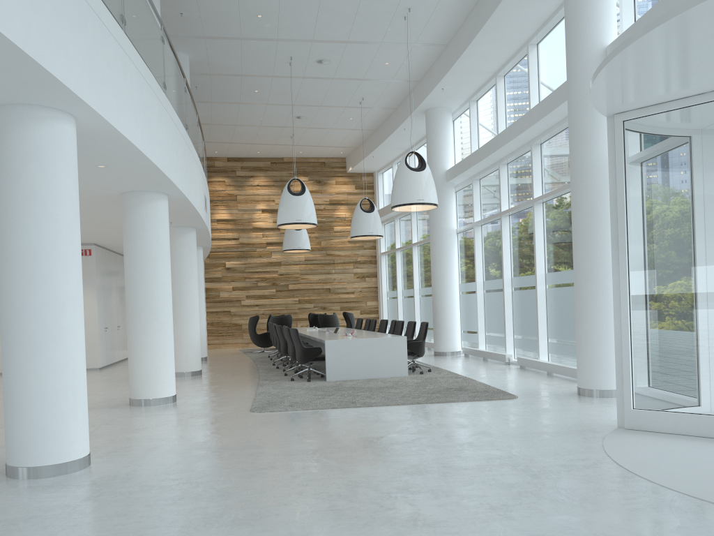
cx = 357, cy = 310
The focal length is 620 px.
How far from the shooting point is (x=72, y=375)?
5.30 m

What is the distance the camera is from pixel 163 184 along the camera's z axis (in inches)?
336

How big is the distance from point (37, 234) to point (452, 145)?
12004 millimetres

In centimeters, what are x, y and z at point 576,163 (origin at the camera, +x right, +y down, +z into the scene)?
(294, -197, 827)

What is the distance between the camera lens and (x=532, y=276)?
39.8 ft

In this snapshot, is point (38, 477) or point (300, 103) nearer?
point (38, 477)

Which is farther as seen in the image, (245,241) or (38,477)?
(245,241)

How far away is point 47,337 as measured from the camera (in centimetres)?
516

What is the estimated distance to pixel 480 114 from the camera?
14498 millimetres

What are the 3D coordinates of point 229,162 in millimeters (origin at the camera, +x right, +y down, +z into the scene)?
(-4465, -5185, 21697)

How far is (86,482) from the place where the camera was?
4952 millimetres

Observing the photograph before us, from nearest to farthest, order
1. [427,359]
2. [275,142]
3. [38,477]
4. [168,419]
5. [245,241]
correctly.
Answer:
[38,477] → [168,419] → [427,359] → [275,142] → [245,241]

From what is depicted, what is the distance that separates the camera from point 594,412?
7.14 m

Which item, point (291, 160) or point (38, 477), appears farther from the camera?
point (291, 160)

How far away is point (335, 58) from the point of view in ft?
44.0

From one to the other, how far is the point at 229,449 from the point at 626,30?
6.78 metres

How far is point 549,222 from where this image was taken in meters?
11.3

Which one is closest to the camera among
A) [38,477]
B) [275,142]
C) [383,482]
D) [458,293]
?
[383,482]

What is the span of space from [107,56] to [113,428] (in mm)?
4087

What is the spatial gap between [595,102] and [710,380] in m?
2.75

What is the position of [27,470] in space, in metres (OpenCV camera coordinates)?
(-2.73, 1.32, 5.12)

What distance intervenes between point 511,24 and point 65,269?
8.94 m

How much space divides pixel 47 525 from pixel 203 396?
5.81 m
